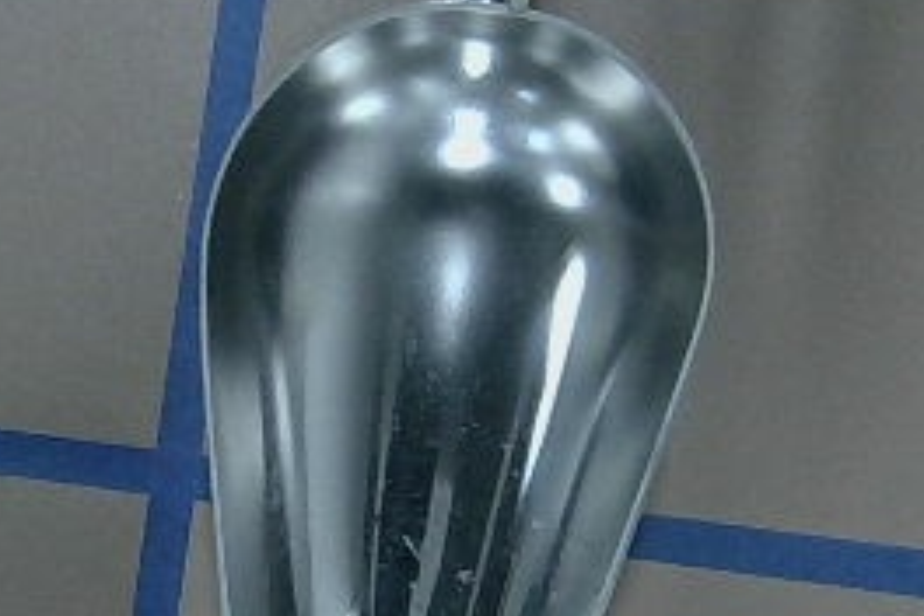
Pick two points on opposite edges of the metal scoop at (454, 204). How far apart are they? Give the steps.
Actual size: about 9.5 cm
Edges: (215, 204), (708, 204)
Apparent size = 708 - 215 = 493 px
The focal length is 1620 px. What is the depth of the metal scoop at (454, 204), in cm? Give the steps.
Depth = focal length * actual size / apparent size = 1620 * 9.5 / 493 = 31.2 cm
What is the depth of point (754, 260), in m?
0.348
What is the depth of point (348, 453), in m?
0.321
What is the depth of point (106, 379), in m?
0.355
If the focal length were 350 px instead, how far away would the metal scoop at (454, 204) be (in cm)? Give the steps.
Depth = focal length * actual size / apparent size = 350 * 9.5 / 493 = 6.7 cm
